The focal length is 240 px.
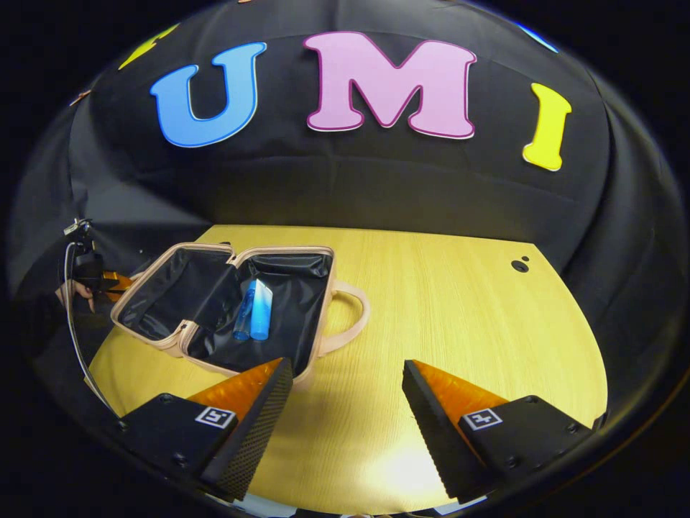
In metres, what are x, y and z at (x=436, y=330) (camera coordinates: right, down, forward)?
(0.169, 0.148, 0.380)

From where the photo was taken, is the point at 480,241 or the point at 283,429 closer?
the point at 283,429

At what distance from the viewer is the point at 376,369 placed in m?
0.32

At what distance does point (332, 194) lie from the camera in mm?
570

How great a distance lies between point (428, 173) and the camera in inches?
19.23

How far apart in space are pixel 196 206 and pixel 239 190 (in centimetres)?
15.8

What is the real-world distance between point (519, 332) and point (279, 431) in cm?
47.8

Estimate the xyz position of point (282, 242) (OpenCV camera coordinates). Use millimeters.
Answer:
(-181, -56, 642)

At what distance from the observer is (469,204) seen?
0.54 meters

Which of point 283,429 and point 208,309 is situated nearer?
point 283,429

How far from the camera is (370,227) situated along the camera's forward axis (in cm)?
65.8

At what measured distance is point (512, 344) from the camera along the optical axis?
12.82 inches

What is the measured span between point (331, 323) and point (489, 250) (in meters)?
0.51

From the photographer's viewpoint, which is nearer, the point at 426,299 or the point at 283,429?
the point at 283,429

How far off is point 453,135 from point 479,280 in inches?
15.23

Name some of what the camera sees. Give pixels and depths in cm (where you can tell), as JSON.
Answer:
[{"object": "wooden table", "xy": [458, 309], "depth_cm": 41.6}, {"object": "pink suitcase", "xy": [171, 347], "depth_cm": 28.3}, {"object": "pink handle", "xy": [357, 317]}, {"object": "cable", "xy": [70, 317]}]

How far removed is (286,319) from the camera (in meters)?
0.41

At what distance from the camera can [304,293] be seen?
463mm
